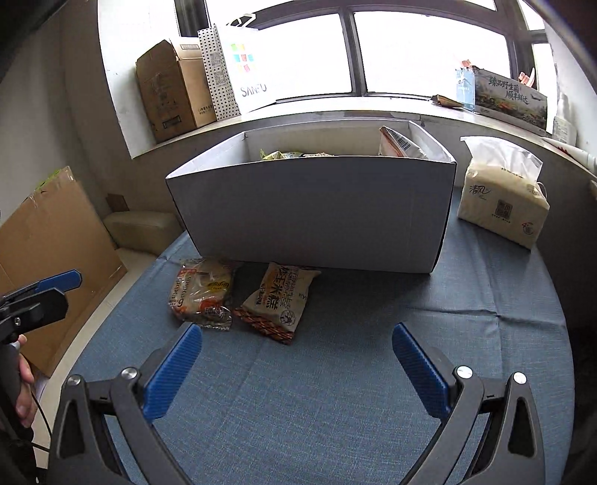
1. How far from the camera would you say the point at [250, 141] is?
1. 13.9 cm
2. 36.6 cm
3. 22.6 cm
2
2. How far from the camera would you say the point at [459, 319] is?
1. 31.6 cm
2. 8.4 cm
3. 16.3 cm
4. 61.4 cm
3
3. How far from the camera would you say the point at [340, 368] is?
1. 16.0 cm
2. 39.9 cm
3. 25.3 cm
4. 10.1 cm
1
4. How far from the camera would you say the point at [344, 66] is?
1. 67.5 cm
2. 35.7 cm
1
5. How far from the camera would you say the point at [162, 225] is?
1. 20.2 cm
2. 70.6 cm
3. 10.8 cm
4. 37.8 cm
2
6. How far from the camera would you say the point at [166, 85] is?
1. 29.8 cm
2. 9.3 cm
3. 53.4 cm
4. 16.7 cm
3
